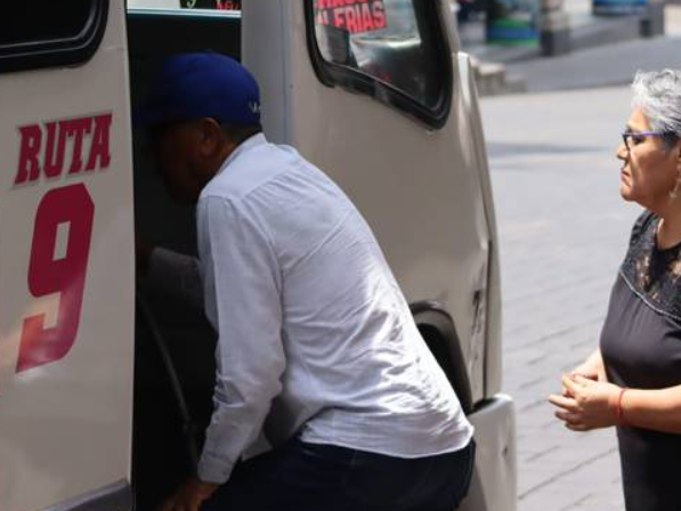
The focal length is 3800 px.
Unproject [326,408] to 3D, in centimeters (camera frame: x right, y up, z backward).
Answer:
(-3, -28, -704)

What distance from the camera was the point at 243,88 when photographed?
6977 millimetres

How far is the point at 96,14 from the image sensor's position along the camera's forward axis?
6417 mm

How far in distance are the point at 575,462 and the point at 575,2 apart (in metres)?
52.2

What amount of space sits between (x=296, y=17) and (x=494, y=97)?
117 feet

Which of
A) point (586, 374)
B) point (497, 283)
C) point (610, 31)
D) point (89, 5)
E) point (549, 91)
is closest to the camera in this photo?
point (89, 5)

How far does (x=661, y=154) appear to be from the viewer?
23.5 feet

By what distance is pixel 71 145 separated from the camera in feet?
20.6

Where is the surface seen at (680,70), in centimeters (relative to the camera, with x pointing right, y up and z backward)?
(65, 36, -732)

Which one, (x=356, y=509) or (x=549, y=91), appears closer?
(x=356, y=509)

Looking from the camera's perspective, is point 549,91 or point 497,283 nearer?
point 497,283

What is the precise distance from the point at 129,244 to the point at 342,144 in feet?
4.98

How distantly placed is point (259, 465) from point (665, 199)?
0.93 metres

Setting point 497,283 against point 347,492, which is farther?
point 497,283

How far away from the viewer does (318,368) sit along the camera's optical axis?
23.0 feet

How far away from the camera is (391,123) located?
8.42 m

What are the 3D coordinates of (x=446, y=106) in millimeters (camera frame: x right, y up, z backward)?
(250, 350, -8948)

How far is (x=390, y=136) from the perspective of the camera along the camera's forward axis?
8397 millimetres

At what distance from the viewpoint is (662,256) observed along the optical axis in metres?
7.34

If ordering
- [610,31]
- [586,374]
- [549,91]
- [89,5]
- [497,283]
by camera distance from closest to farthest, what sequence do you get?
1. [89,5]
2. [586,374]
3. [497,283]
4. [549,91]
5. [610,31]

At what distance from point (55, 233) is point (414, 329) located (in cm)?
127

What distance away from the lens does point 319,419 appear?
7.05 m

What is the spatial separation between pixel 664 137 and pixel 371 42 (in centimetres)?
152
